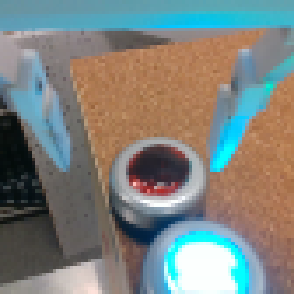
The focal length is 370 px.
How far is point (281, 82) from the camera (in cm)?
36.5
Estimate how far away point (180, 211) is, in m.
0.23
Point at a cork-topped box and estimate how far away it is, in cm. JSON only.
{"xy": [166, 89], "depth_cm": 36.2}
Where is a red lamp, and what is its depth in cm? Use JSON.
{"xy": [155, 173], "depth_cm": 23.4}
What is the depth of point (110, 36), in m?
1.08
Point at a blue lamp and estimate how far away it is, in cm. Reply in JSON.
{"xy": [208, 260], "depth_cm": 19.0}
